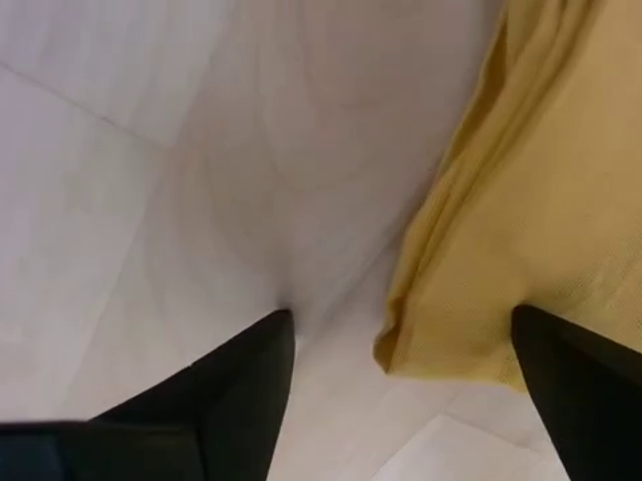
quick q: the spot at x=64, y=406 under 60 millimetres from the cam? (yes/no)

No.

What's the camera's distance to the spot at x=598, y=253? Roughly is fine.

9 centimetres.

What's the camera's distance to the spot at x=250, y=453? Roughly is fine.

8 centimetres.

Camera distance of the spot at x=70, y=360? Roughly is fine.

11 centimetres.

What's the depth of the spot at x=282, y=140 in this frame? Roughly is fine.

9 centimetres.

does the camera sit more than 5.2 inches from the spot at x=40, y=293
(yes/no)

No.

